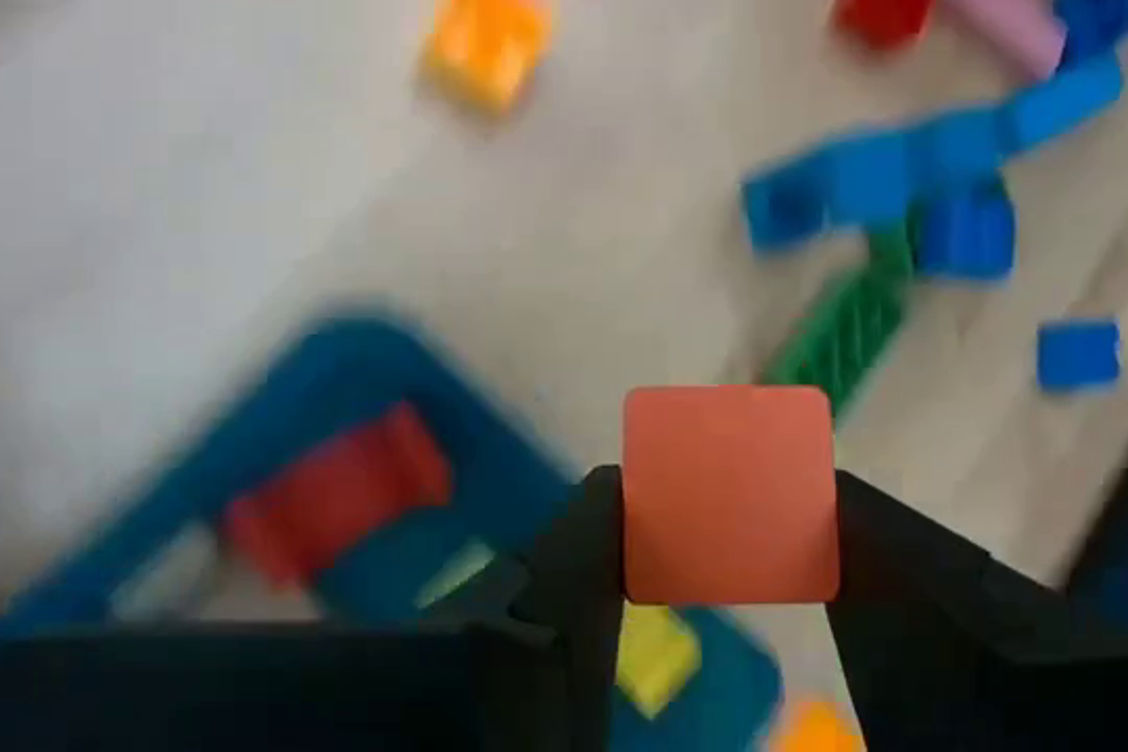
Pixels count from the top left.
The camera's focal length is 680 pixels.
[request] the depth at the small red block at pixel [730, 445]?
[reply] Looks like 9.6cm.
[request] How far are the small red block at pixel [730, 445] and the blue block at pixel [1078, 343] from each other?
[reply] ~30.8cm
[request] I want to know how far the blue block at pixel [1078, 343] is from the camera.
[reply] 32.7cm, roughly.
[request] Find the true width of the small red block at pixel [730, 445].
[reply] 2.9cm, roughly.
